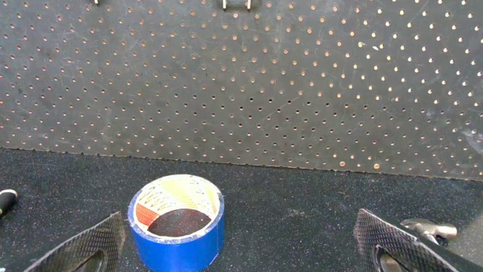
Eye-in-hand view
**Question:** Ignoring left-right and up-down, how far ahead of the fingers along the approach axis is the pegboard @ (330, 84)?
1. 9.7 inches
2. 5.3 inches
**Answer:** 1.

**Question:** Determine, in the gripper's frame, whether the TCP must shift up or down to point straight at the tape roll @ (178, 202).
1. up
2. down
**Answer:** 2.

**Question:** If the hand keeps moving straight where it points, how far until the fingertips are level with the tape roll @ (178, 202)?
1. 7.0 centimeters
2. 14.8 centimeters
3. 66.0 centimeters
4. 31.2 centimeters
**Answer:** 2.

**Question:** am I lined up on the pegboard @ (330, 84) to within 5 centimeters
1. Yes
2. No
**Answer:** 2.

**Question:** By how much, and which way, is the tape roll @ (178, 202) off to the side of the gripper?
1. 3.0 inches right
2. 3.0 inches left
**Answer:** 2.

